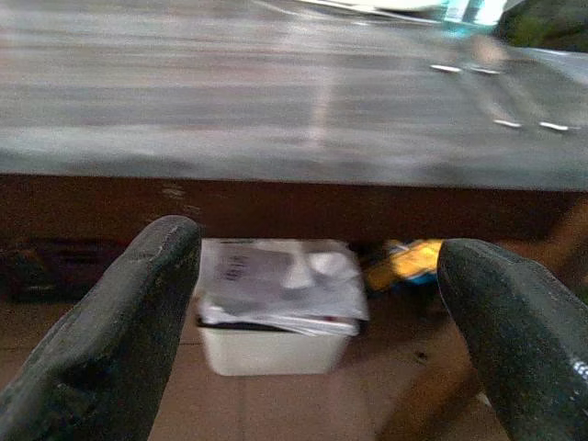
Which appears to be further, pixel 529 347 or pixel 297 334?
pixel 297 334

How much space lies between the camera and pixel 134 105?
0.23 meters

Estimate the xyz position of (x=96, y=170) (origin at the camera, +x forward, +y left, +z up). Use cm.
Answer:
(18.9, 10.2, 2.4)

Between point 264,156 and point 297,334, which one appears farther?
point 297,334

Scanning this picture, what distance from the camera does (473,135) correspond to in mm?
247

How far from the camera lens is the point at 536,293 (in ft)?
0.23

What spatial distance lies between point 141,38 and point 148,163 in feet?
0.67

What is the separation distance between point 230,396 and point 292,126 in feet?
2.48

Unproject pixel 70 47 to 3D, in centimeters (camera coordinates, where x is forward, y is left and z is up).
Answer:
(29.9, 18.2, 13.7)

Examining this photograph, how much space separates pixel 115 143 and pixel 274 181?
8.7cm

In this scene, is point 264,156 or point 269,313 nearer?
point 264,156

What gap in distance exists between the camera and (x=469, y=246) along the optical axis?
0.303 feet

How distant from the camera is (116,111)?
0.22 m

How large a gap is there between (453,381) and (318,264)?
33.3 centimetres

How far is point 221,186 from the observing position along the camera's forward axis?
0.21 meters

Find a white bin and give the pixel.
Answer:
(276, 353)

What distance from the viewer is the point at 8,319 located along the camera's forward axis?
879mm

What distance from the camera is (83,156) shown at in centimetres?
18.8
